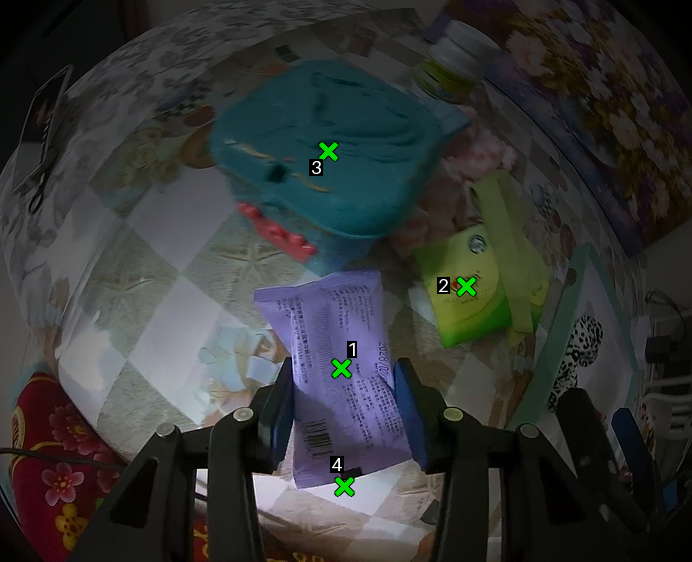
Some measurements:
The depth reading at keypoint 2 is 5.5 inches.
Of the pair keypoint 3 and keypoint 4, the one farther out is keypoint 4.
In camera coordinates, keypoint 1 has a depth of 4.3 inches.
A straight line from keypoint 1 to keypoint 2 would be 3.4 inches long.
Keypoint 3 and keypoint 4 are 6.8 inches apart.
